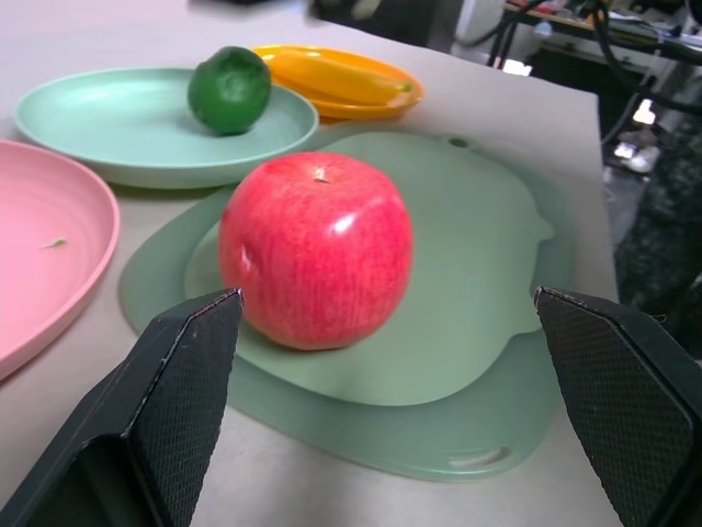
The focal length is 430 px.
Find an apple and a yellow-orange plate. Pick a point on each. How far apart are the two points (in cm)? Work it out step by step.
Apple: at (315, 227), depth ≈ 14.2 cm
Yellow-orange plate: at (335, 109), depth ≈ 37.2 cm
Difference across the image ≈ 12.2 cm
Depth difference = 37.2 - 14.2 = 23.0 cm
Distance = sqrt(difference across the image^2 + depth difference^2) = sqrt(12.2^2 + 23.0^2) = 26.0 cm
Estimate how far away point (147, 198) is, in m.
0.247
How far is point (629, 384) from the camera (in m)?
0.068
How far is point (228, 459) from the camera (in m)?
0.141
